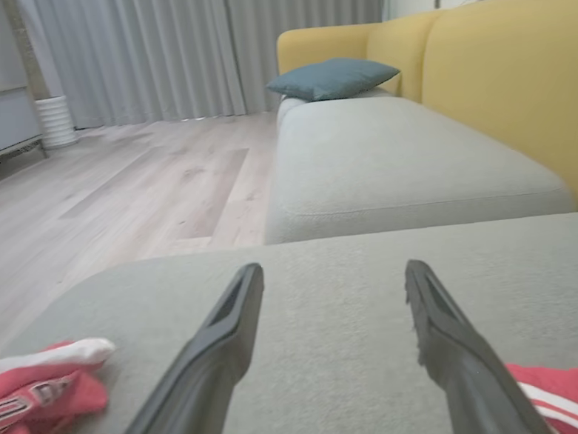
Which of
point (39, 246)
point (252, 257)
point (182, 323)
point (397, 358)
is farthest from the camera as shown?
point (39, 246)

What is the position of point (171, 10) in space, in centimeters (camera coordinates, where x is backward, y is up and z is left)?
(-338.2, 180.3, 101.9)

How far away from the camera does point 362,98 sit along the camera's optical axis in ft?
4.882

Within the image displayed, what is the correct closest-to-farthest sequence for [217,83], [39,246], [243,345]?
[243,345], [39,246], [217,83]

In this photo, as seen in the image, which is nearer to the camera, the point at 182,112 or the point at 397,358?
the point at 397,358

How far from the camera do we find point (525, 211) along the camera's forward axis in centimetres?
57.3

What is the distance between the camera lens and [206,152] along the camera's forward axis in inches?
96.35

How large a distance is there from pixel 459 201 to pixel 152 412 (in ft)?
1.992

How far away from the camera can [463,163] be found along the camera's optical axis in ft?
2.152

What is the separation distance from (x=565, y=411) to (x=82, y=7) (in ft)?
13.846

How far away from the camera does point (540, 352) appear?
0.223m

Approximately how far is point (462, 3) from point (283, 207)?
5.667 ft

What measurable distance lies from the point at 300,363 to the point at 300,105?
55.58 inches

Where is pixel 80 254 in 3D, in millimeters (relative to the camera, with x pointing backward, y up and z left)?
(-1318, -132, 716)

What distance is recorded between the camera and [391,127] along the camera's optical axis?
0.951 metres

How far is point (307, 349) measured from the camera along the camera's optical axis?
0.267 m

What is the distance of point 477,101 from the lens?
3.298ft

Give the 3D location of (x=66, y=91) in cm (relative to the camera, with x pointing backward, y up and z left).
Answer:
(-367.9, 117.5, 207.5)

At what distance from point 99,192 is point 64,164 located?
854 mm

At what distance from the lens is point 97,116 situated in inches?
148.33

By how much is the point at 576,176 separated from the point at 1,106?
298.3cm

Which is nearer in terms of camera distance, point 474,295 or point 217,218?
point 474,295

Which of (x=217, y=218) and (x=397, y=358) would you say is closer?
(x=397, y=358)
